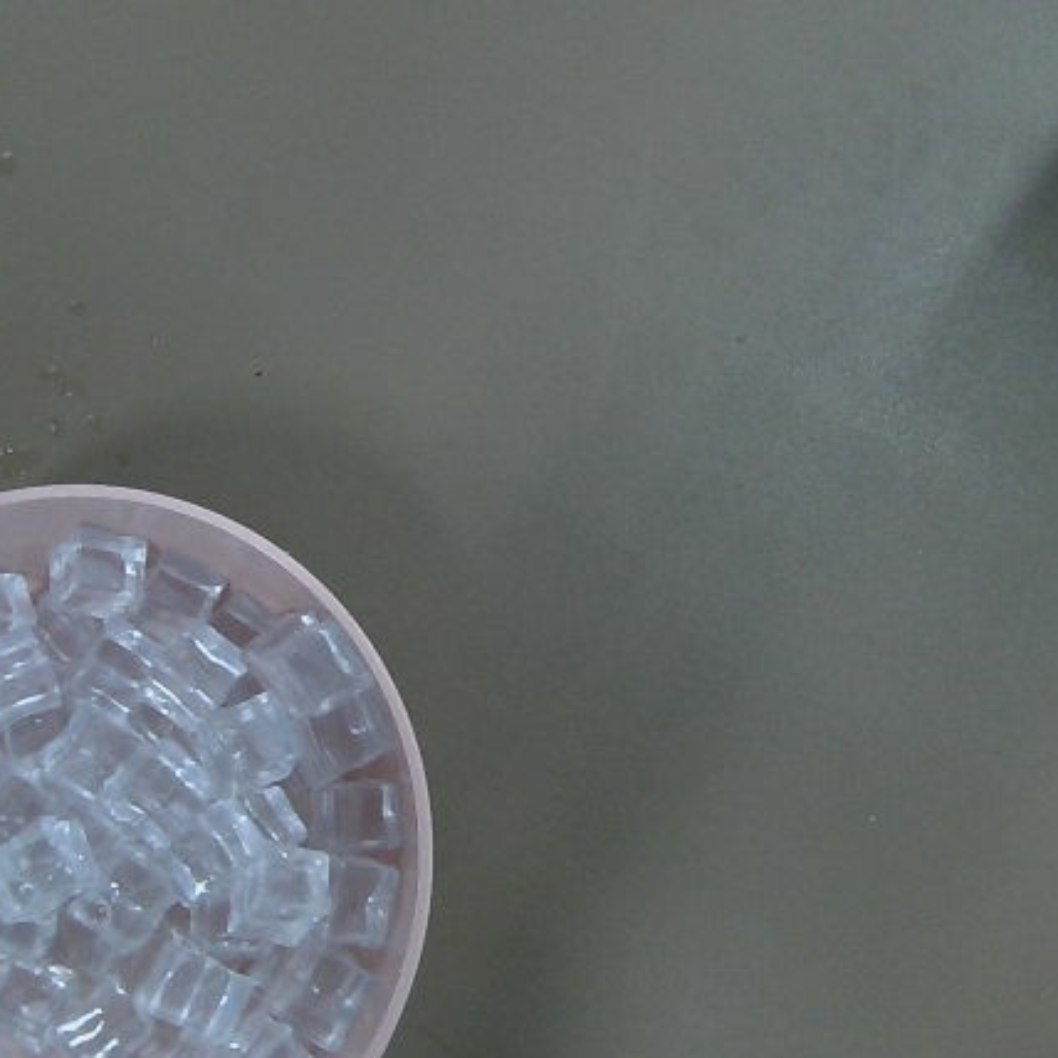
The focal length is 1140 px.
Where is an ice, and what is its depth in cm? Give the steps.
Position in the image: (352, 814)
Endpoints: (355, 782), (355, 851)
Span in the image = 851 - 782 = 69 px
True span: about 2.1 cm
Distance = focal length * true span / span in the image = 1140 * 2.1 / 69 = 34.7 cm
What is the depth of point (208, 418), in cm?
41.4
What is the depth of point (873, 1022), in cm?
37.1
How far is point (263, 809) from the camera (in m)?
0.34
